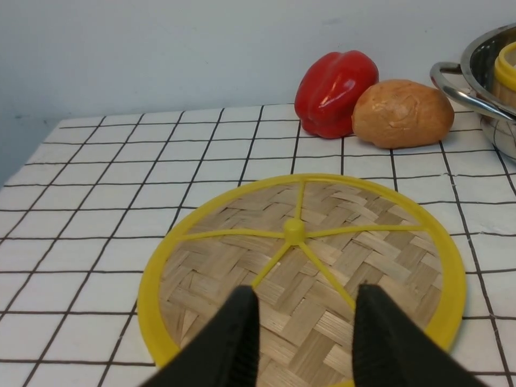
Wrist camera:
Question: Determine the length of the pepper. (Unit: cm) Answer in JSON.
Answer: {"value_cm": 9.0}

